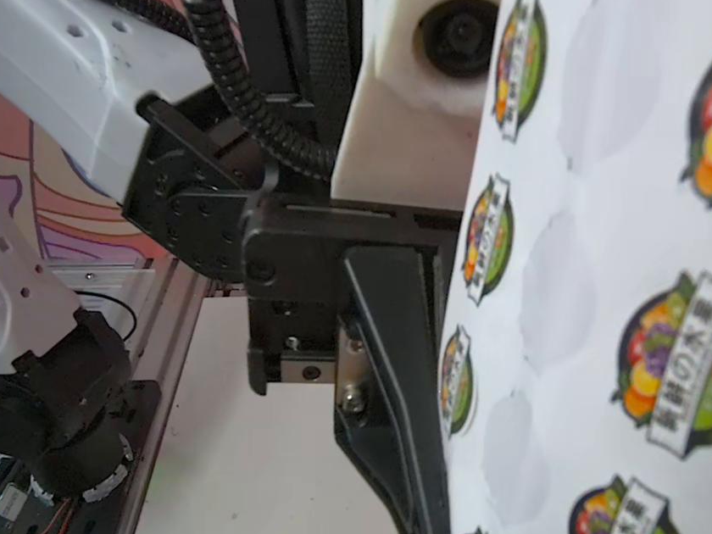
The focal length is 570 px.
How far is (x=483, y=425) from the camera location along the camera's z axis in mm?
108

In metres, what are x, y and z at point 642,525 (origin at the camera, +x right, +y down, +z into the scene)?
(0.039, 0.033, 0.068)

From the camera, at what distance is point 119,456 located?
0.514m

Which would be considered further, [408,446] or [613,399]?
[408,446]

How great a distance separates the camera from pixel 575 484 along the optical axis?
3.09 inches

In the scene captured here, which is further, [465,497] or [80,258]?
[80,258]

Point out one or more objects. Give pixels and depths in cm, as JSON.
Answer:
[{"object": "thin white sticker sheet", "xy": [601, 324], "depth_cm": 7.4}]

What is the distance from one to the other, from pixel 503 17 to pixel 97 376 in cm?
42.8

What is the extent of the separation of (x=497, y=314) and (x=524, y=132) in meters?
0.031

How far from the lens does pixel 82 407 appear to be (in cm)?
45.0

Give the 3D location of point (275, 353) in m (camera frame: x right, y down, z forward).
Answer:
(-0.026, 0.029, 0.208)

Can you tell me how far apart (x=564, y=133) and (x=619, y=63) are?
0.55 inches

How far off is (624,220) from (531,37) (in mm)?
39

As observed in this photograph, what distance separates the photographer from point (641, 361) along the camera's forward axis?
0.068 m

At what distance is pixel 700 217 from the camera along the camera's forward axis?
0.194ft

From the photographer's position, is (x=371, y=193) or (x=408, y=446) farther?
(x=371, y=193)

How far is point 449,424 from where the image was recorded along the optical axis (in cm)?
12.4

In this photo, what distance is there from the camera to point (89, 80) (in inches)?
10.84
